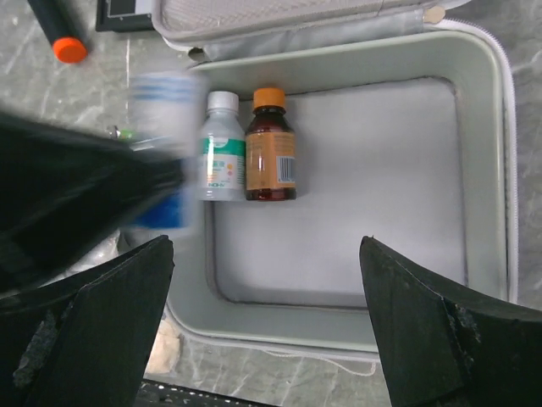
Prompt: Report the distance the white bottle at 221,173 lies ahead of the fingertips along the gripper's heading. I need it in inches.
Response: 5.0 inches.

Prompt: What distance is the brown bottle at 269,135 from the robot's fingertips (inches)?
Response: My estimate: 6.0 inches.

Prompt: To center the gripper on the white bottle at 221,173, go left or right?
Response: It's left for the white bottle at 221,173.

